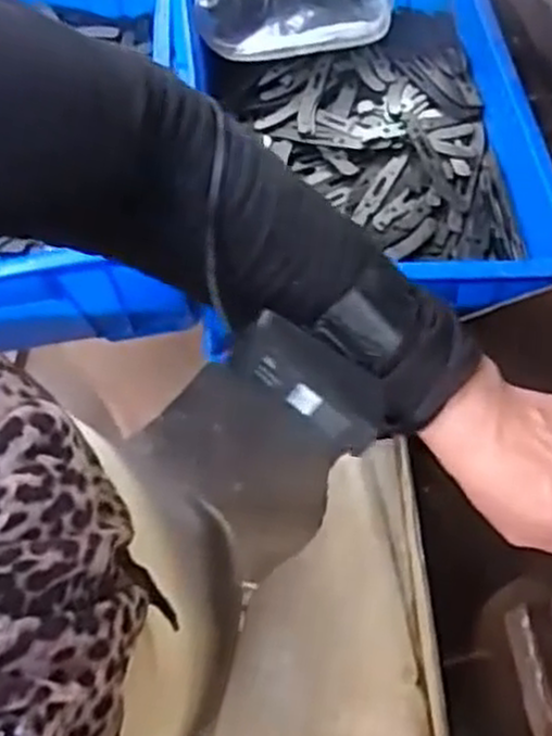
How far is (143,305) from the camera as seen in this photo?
0.70 m

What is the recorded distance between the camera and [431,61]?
0.77 m

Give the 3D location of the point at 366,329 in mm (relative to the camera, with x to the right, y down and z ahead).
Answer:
(43, -20, 386)

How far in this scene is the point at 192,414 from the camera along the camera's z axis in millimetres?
1392

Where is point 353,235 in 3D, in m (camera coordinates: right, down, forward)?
(0.038, -0.065, 0.391)

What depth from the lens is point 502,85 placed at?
670 mm

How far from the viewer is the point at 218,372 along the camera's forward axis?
1.37 m

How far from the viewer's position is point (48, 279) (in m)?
0.64

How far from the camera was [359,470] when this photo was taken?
1.891ft

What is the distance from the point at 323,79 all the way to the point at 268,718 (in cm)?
54.6

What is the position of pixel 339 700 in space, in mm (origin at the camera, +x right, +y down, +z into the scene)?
(45, 201, 576)

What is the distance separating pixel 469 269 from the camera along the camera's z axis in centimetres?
59.9

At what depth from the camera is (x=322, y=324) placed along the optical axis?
0.38 metres
